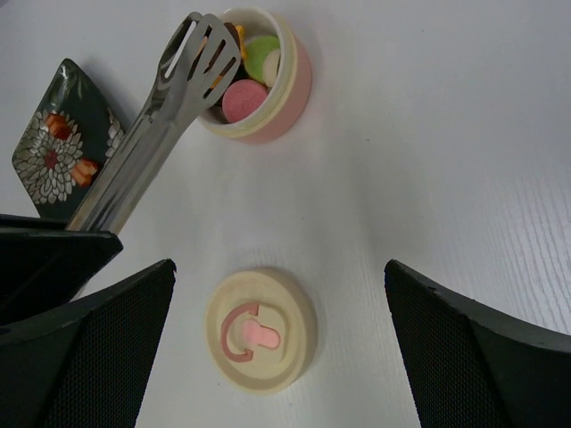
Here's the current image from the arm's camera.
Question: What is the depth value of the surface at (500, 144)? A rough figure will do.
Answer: 256 millimeters

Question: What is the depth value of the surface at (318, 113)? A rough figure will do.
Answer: 323 millimeters

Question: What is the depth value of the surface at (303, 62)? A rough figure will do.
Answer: 303 millimeters

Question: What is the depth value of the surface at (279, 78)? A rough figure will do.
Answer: 282 millimeters

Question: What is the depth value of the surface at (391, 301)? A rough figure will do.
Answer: 141 millimeters

